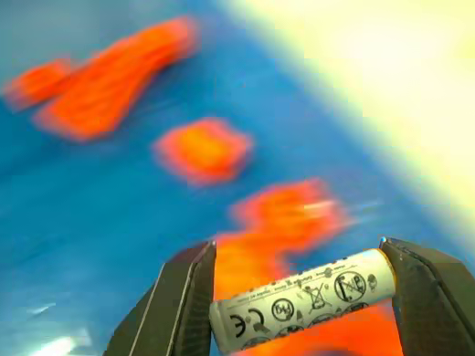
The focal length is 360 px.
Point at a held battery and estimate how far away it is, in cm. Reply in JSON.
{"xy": [303, 298], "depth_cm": 8.8}
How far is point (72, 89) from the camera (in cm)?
20.7
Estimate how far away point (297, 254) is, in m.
0.16
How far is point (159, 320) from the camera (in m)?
0.07
